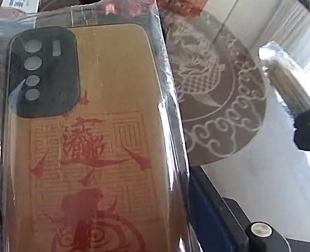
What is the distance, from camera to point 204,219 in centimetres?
10.0

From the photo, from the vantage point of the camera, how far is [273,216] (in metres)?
0.264

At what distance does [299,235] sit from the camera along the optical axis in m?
0.262

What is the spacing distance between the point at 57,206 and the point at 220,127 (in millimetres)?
231

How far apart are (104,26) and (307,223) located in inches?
11.03

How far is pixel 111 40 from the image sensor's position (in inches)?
5.42

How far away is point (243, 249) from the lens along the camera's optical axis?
0.254ft

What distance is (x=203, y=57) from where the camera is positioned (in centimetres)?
37.1

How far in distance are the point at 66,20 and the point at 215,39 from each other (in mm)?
315

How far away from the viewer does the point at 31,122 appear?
0.112 m

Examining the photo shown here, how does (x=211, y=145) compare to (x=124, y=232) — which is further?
(x=211, y=145)

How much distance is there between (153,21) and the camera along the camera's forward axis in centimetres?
14.9

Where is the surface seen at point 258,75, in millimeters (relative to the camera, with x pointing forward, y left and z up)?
(400, -150, 67)

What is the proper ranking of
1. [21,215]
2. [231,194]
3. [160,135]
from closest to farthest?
[21,215], [160,135], [231,194]

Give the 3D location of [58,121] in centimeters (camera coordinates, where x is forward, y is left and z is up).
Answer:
(11.4, 3.8, 0.2)

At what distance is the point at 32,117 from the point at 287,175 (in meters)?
0.282

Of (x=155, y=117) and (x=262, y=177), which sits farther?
(x=262, y=177)

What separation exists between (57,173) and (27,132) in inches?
0.86

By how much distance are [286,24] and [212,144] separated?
463mm

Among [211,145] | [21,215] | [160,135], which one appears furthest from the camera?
[211,145]

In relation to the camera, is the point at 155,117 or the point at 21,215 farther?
the point at 155,117

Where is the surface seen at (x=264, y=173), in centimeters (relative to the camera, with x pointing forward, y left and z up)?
(29.2, -11.6, -5.0)

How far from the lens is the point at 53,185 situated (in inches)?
4.03
